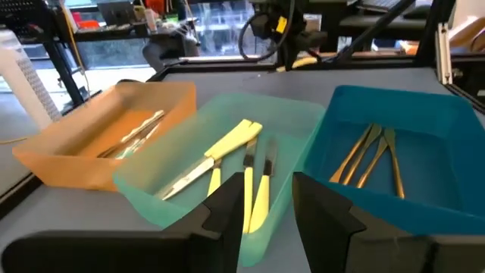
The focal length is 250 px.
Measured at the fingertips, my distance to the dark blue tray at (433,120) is 408 millimeters.
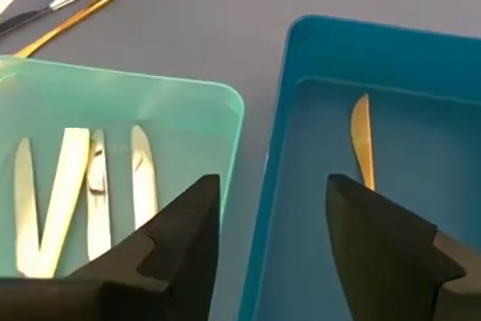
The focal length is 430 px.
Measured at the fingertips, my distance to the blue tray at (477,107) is 286 millimeters.
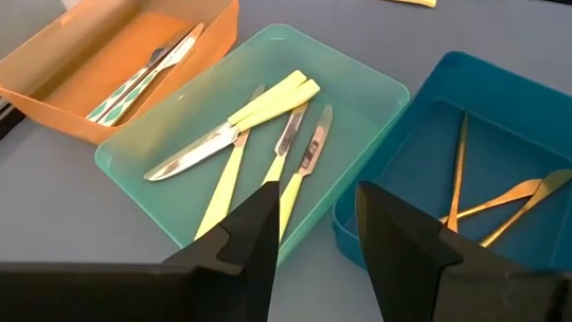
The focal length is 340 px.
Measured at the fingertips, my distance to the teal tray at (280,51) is 348 millimeters.
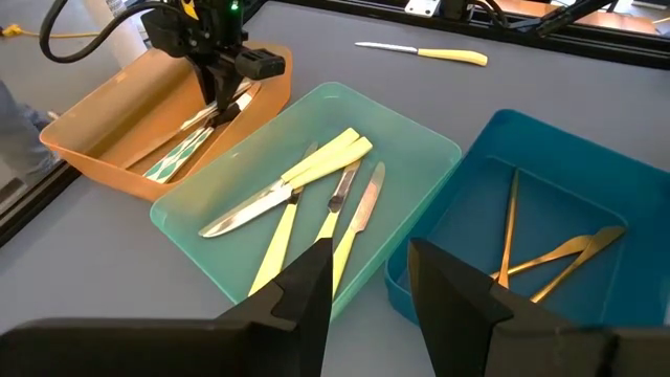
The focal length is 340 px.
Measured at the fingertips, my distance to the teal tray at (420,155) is 310 millimeters.
